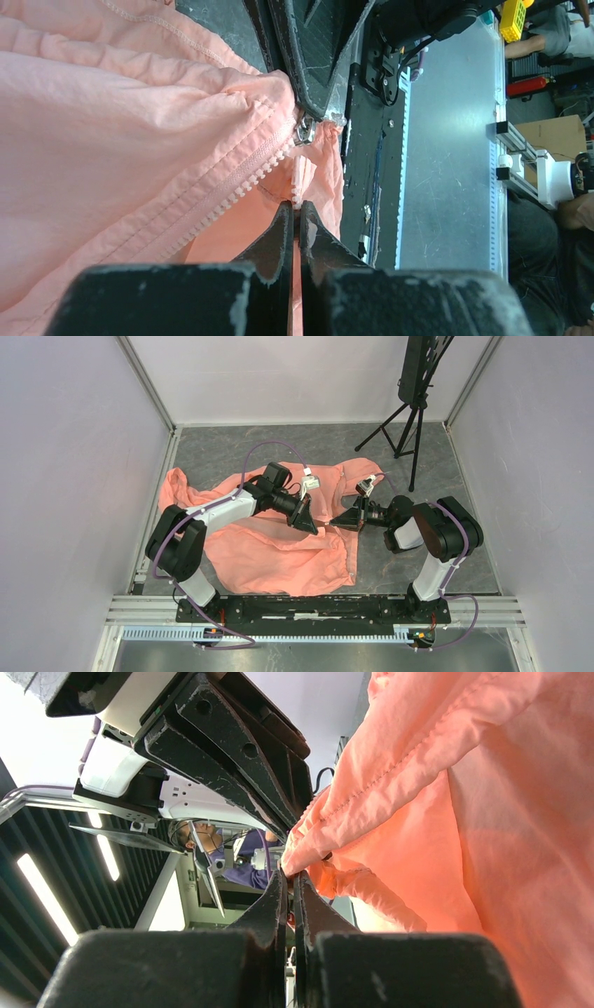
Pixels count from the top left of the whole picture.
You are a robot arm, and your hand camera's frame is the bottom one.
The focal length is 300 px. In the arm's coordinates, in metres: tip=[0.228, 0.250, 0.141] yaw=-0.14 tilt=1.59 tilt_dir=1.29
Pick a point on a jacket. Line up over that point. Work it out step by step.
Jacket: at (504, 826)
Spot straight below the gripper: (523, 898)
Gap right in the image ≈ 0.016 m, after correcting for the viewing angle (in raw pixels, the point is left of the landing spot)
Gap up in the image ≈ 0.043 m
Image right, in the arm's axes = (cos(yaw), sin(yaw)) = (cos(-0.14), sin(-0.14)) = (0.990, -0.140)
Image up, in the arm's axes = (-sin(yaw), cos(yaw)) = (0.140, 0.990)
Move = gap right · image right + gap up · image up = 0.016 · (0.990, -0.140) + 0.043 · (0.140, 0.990) = (0.022, 0.040) m
Goal = tip + move = (0.228, 0.250) + (0.022, 0.040) = (0.250, 0.290) m
Length of the move = √(0.022² + 0.040²) = 0.046 m
Already lined up (within 0.02 m)? 0.046 ≥ 0.02, so no
